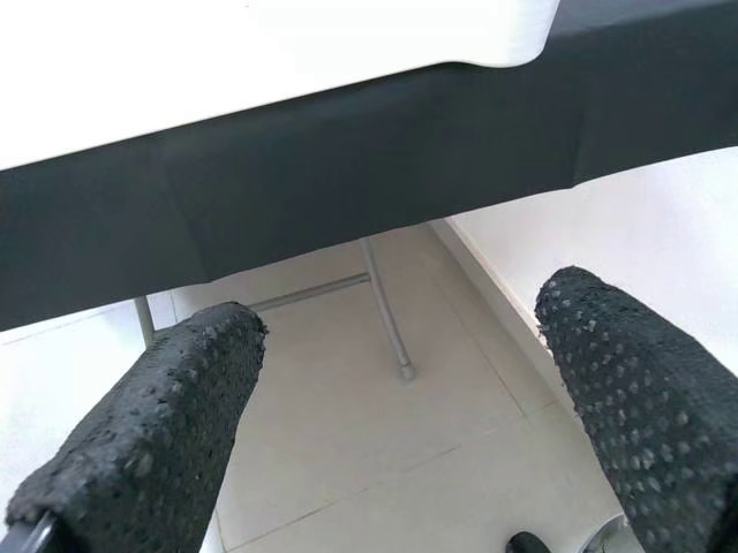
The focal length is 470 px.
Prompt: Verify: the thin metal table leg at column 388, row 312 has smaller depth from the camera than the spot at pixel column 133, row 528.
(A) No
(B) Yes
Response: A

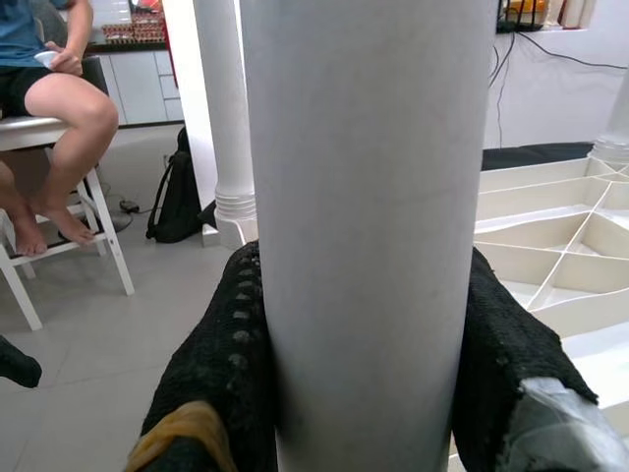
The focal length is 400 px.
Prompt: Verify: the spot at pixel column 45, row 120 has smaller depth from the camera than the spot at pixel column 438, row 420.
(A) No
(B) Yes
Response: A

